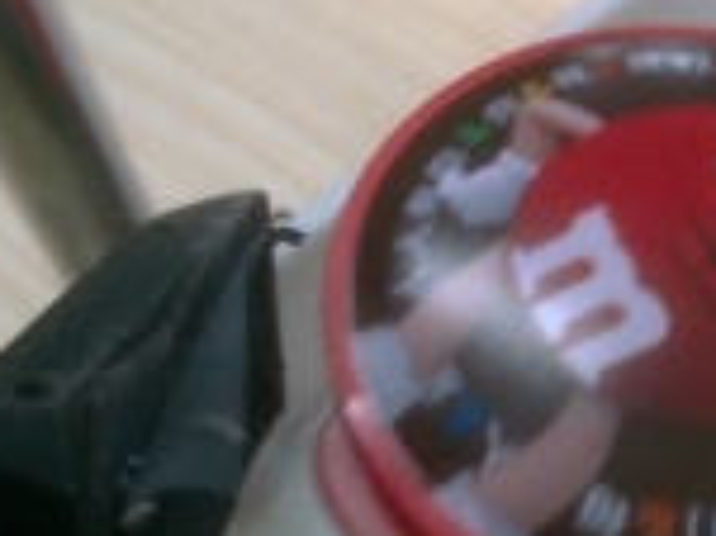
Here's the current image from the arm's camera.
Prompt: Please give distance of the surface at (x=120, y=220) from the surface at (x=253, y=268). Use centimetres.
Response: 1.3

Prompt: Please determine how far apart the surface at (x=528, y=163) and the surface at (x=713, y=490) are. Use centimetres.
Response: 3.4

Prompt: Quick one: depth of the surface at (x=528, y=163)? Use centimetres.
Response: 9.2

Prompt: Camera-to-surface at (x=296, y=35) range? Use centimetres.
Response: 28.4

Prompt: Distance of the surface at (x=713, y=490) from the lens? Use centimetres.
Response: 7.2

